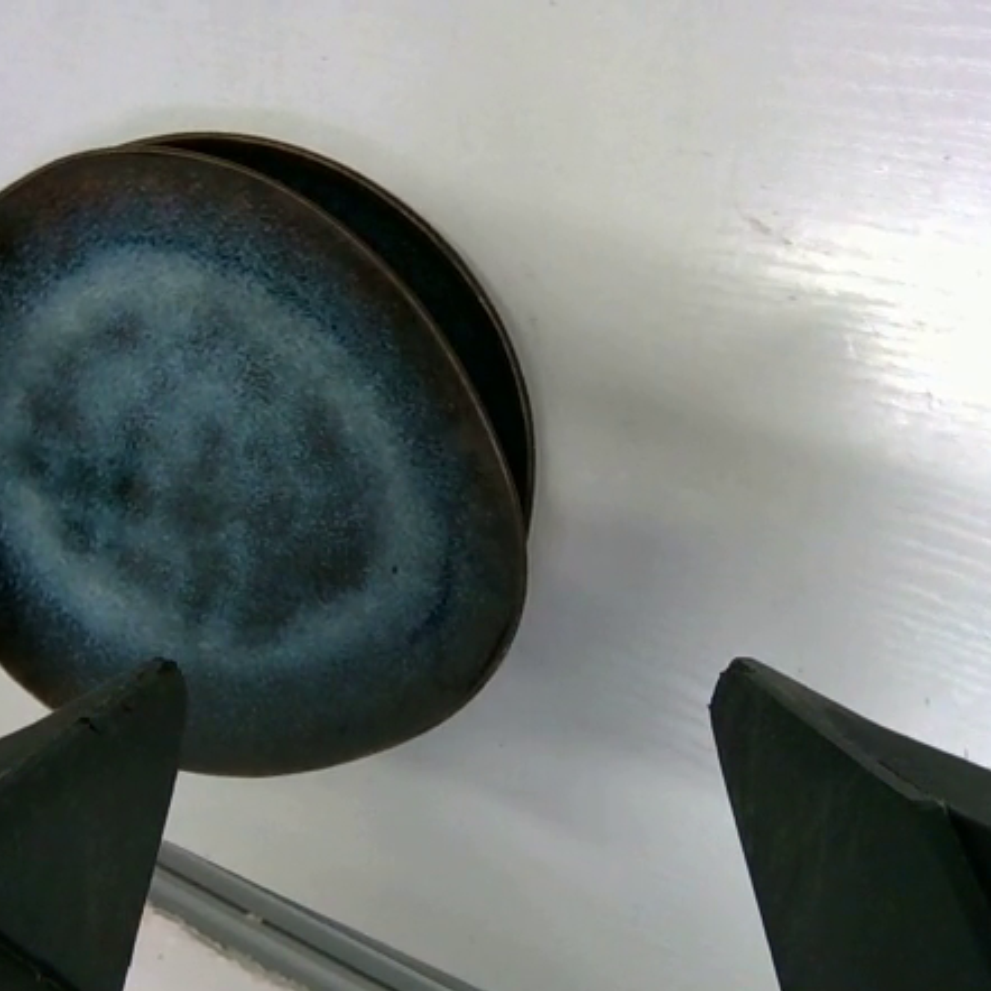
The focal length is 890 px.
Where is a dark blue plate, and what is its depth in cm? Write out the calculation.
Position in the image: (207, 449)
Edge pixels: (48, 166), (344, 758)
Size in the image = sqrt((344 - 48)^2 + (758 - 166)^2) = 662 px
Real size ≈ 17.5 cm
Depth = focal length * real size / size in the image = 890 * 17.5 / 662 = 23.5 cm
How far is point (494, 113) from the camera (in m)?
0.218
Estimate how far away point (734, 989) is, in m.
0.243
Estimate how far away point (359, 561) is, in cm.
23.2
